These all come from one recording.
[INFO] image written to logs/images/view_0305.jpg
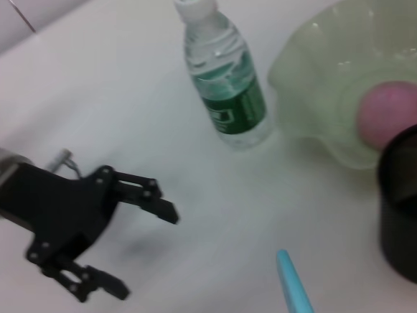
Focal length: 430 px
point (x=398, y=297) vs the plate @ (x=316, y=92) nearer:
point (x=398, y=297)
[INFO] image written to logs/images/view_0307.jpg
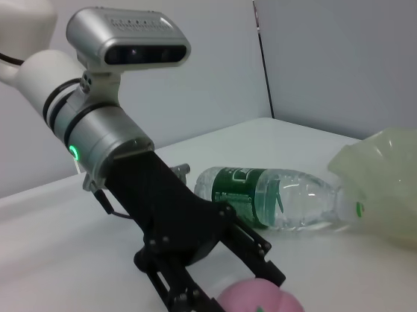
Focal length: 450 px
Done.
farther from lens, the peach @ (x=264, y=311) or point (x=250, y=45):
point (x=250, y=45)
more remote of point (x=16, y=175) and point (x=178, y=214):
point (x=16, y=175)
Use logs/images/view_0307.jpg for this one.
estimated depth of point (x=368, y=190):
45.5 cm
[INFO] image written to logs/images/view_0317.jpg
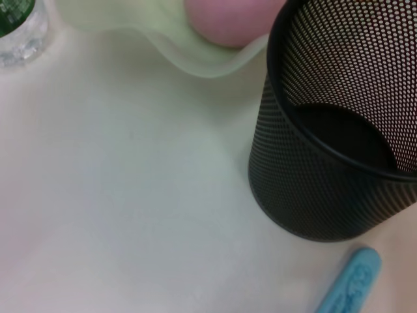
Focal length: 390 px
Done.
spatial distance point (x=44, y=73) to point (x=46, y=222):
9.7 cm
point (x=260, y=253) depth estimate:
20.6 cm
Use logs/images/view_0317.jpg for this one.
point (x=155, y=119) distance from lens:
23.8 cm
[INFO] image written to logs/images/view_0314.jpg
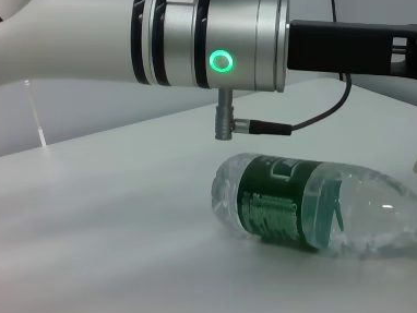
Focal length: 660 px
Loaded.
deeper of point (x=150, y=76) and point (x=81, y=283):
point (x=81, y=283)
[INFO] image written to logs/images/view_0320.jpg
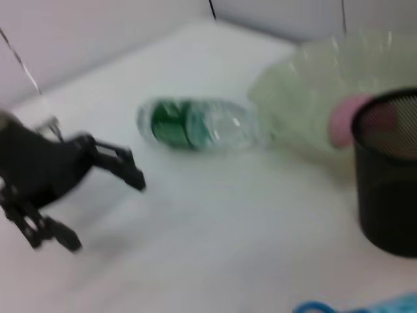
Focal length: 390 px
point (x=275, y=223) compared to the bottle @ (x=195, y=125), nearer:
point (x=275, y=223)
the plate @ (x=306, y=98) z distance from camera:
48.6 cm
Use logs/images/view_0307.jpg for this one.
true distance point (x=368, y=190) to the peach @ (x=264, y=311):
22.1 cm
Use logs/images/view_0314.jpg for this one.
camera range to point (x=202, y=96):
86.7 cm
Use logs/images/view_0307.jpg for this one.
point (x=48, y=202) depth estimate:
69.7 cm
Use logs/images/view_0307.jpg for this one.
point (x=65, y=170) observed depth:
82.5 cm
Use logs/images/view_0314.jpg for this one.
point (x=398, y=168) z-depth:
57.4 cm
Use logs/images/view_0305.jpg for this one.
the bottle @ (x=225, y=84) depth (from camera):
39.2 cm
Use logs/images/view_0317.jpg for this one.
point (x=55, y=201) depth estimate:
21.9 cm
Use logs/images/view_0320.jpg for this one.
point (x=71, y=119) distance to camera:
65.8 cm
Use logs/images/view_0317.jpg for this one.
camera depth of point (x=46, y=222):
21.5 cm
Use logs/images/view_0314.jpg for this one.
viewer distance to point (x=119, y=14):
36.4 cm
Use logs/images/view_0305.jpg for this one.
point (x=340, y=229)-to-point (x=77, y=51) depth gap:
30.8 cm
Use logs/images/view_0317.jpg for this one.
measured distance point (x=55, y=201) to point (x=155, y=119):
7.2 cm
